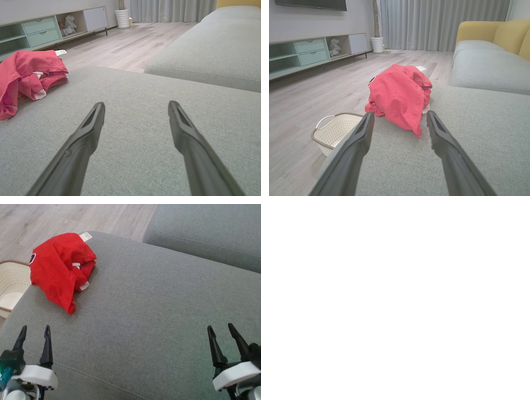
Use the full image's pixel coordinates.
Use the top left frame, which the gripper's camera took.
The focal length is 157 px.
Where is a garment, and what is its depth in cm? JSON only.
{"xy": [24, 78], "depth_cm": 40.5}
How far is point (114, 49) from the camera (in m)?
2.112
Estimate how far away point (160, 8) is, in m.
3.683
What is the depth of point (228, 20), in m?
1.172
